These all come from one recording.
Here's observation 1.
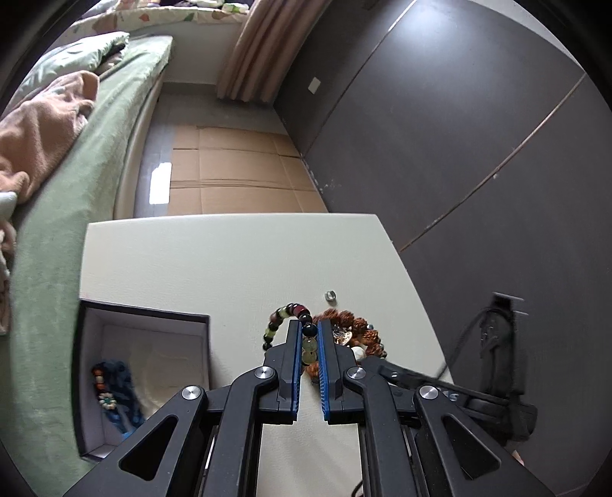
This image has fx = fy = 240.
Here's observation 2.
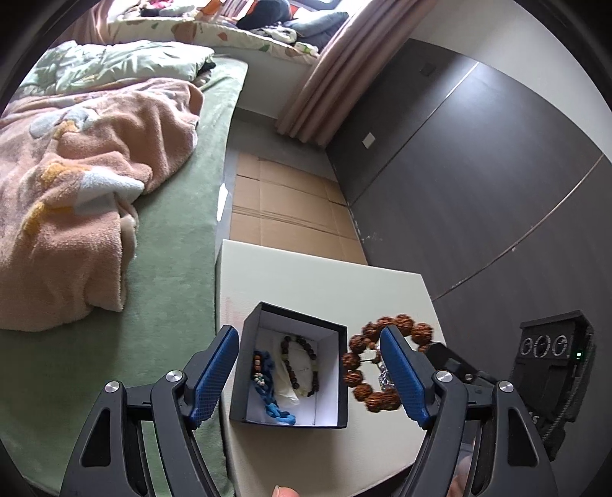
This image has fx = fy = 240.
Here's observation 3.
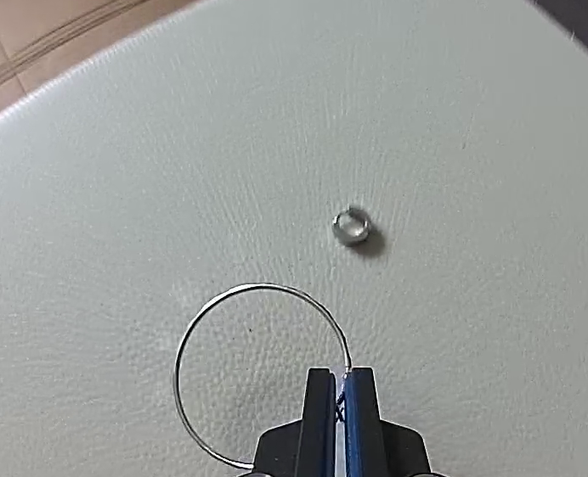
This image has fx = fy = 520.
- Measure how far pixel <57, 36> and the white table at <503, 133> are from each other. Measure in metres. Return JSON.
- {"answer_m": 0.808}
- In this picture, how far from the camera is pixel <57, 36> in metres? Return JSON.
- {"answer_m": 0.770}
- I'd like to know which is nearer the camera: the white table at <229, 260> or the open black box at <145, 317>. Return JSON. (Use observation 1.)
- {"answer": "open black box"}
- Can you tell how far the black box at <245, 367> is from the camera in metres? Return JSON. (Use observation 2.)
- {"answer_m": 0.185}
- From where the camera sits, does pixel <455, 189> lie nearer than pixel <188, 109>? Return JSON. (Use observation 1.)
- {"answer": true}
